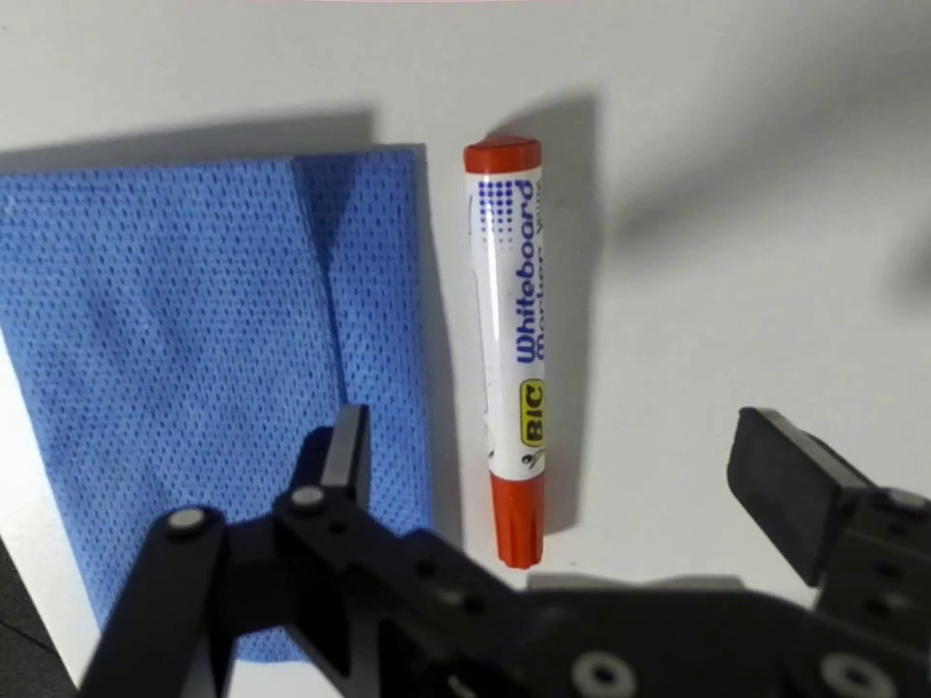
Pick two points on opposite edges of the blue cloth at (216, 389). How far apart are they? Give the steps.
Actual size ≈ 13.0 cm
Endpoints: (26, 400), (423, 378)
Apparent size = √((423 − 26)² + (400 − 378)²) = 398 px
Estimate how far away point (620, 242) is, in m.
0.202
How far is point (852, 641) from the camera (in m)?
0.080
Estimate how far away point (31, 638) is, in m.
1.358
